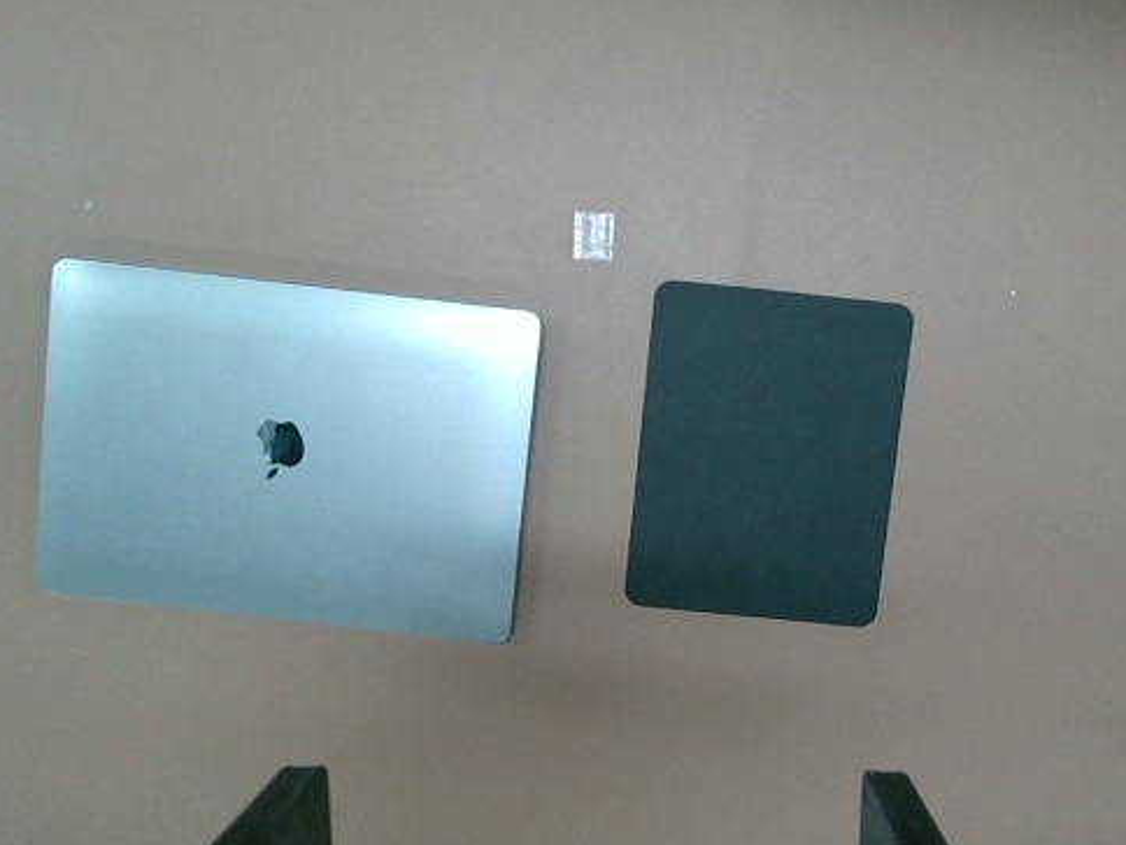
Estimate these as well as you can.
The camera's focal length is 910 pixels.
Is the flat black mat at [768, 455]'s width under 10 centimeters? Nope.
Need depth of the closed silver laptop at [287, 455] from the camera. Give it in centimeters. Around 56.6 centimeters.
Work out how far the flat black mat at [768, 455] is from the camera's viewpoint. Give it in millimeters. About 572 millimeters from the camera.
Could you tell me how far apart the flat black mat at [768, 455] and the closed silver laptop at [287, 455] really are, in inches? They're about 11.9 inches apart.
